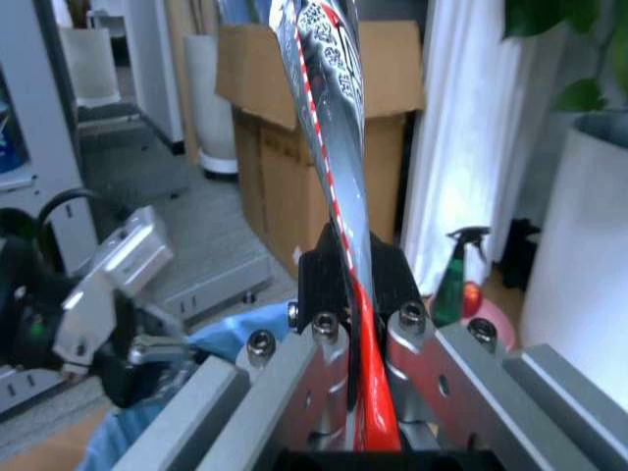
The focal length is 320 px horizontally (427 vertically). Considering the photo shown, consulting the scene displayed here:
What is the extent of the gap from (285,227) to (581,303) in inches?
28.68

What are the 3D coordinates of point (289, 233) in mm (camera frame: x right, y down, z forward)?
(-62, -9, 963)

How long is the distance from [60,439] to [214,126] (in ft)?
3.755

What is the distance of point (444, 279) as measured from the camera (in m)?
0.800

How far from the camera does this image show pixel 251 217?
1.199 metres

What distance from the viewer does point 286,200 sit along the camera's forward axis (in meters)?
0.936

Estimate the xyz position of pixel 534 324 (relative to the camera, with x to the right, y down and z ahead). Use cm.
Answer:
(53.1, 15.5, 73.6)

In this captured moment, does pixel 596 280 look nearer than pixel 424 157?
Yes

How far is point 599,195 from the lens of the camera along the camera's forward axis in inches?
22.56

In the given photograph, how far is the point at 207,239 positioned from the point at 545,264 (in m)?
1.041

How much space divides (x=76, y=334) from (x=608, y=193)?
78.9cm

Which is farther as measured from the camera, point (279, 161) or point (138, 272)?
point (279, 161)

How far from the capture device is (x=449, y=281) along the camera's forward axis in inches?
31.03

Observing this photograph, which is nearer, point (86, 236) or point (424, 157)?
point (86, 236)

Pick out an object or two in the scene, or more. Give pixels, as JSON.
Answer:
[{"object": "tube", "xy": [328, 118]}]

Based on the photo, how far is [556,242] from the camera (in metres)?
0.671

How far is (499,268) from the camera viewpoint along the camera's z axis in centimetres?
103.6

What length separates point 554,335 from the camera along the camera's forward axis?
2.225 feet
